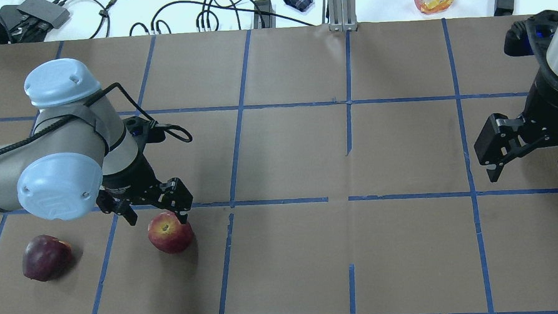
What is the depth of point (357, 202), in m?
0.880
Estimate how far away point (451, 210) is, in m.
0.864
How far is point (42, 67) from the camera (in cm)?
52.6
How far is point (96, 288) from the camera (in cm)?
83.4
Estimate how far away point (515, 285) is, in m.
0.797
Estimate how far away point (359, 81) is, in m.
1.002
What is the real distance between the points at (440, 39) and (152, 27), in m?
0.757
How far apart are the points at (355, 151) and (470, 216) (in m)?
0.271
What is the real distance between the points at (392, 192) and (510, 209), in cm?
23.3
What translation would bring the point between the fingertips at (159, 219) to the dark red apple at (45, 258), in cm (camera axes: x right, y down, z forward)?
-21.5, 7.0, 1.5
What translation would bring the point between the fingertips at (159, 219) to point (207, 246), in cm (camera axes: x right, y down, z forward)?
6.1, 5.4, 8.0
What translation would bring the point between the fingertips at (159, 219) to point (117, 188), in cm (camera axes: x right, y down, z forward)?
-0.7, -5.1, -13.5
